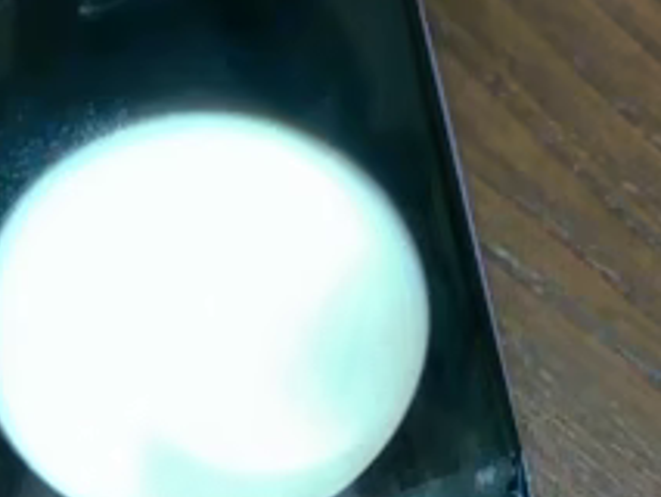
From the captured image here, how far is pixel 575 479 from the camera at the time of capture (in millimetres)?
154

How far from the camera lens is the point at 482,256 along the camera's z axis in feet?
0.467

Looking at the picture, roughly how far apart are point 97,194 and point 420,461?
5.6 centimetres

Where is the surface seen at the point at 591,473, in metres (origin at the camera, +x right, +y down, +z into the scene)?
(0.040, 0.035, 0.155)

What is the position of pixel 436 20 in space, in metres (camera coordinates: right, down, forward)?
(0.013, -0.029, 0.134)

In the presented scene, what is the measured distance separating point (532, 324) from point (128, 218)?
6.1cm

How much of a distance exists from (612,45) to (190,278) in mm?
64

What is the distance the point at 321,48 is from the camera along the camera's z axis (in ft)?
0.397

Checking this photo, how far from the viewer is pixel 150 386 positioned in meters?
0.126

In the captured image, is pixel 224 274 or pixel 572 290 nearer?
pixel 224 274

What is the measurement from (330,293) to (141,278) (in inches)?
0.95

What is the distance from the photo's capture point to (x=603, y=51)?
0.139 meters

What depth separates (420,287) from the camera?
0.131 m

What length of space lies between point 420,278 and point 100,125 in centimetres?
4.4

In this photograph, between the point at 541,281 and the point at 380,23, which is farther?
the point at 541,281

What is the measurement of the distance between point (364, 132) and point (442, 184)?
0.012m

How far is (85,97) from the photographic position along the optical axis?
117 mm

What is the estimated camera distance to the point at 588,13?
0.451 ft

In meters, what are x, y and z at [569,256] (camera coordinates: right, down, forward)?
(0.034, 0.001, 0.145)

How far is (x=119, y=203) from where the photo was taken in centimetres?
12.1
